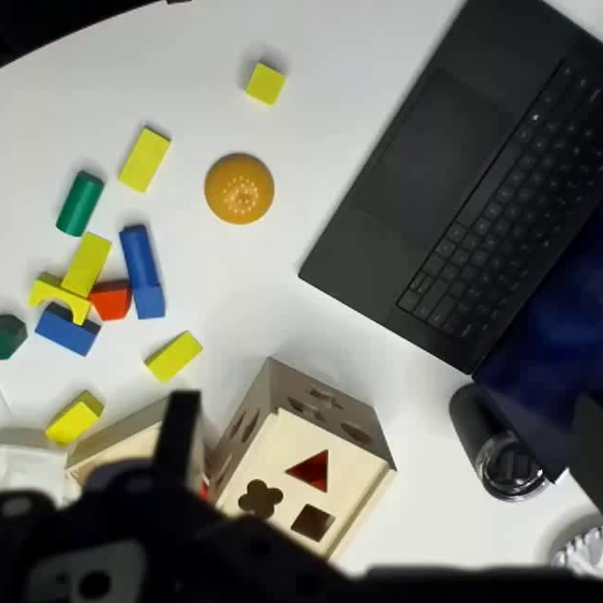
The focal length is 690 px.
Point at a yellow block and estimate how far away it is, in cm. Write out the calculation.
Pixel: (149, 151)
Opposite edges: (131, 186), (157, 134)
Apparent span = √((157 - 131)² + (186 - 134)²) = 58 px
True span ≈ 5.9 cm
Depth = focal length × true span / apparent span = 690 × 5.9 / 58 = 70.2 cm
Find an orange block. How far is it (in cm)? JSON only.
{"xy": [111, 293], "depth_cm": 74.1}
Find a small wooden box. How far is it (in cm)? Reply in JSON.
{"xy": [302, 474], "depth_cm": 70.3}
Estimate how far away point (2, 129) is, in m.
0.685
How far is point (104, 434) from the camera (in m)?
0.796
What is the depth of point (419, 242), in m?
0.745
